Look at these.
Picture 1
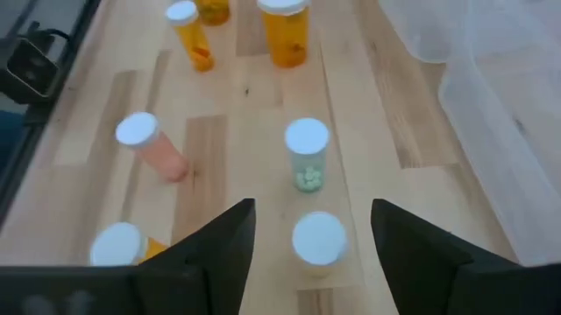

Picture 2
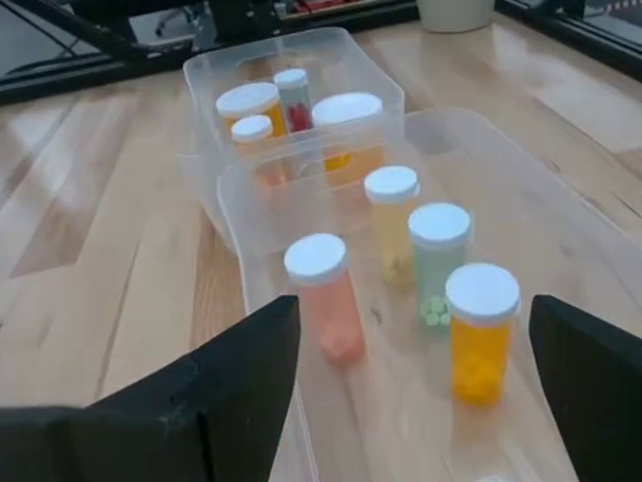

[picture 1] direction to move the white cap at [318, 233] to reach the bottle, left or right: left
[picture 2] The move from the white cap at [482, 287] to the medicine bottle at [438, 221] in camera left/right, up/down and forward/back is 0.4 in left, 1.0 in up and 1.4 in forward.
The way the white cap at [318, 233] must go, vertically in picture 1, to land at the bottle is up.
